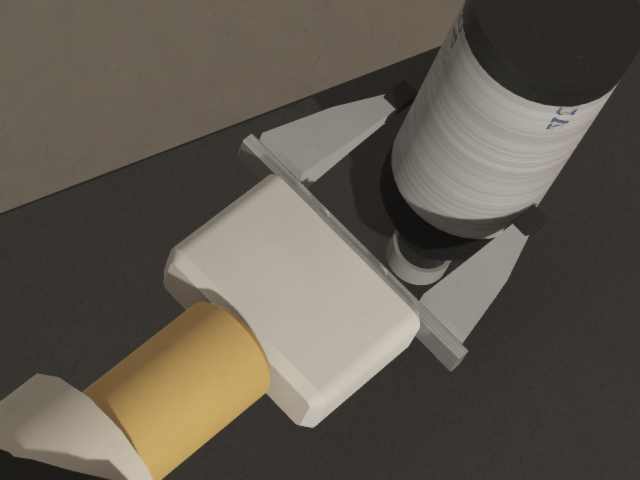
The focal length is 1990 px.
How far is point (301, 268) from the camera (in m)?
0.790
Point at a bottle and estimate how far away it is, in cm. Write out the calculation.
Pixel: (498, 122)
Endpoints: (425, 79), (562, 166)
Size in pixels = √((562 - 425)² + (166 - 79)²) = 162 px
Physical size ≈ 6.7 cm
Depth = focal length · physical size / size in pixels = 1990 · 6.7 / 162 = 82.3 cm
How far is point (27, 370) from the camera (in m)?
0.965
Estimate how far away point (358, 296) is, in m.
0.789
